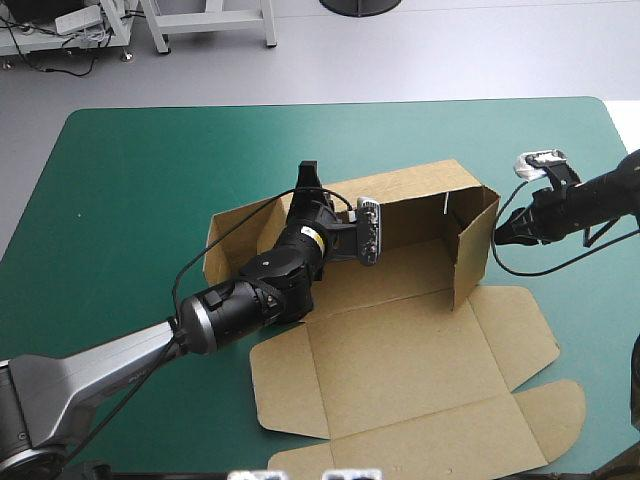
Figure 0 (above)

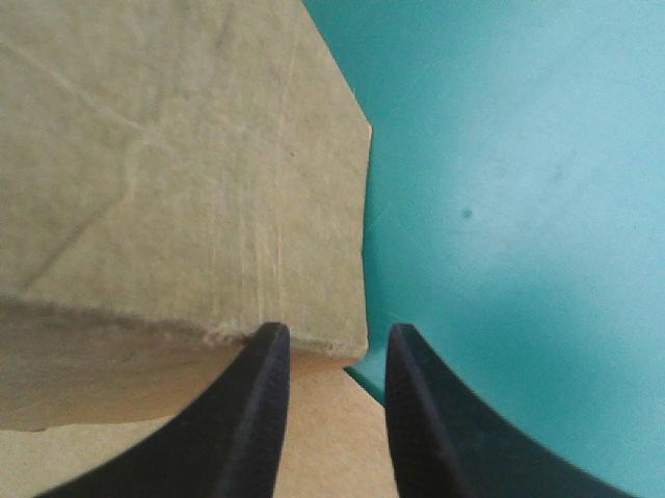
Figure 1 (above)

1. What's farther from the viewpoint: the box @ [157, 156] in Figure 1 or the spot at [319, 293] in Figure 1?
the spot at [319, 293] in Figure 1
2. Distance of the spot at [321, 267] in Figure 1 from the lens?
0.171 meters
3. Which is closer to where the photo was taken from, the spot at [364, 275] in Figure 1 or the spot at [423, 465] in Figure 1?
the spot at [423, 465] in Figure 1
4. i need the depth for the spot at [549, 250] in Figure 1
0.207 meters
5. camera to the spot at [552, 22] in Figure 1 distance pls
0.213 meters
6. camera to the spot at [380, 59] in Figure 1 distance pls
0.237 meters
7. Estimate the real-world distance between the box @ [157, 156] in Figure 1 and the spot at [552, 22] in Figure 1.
0.182 meters
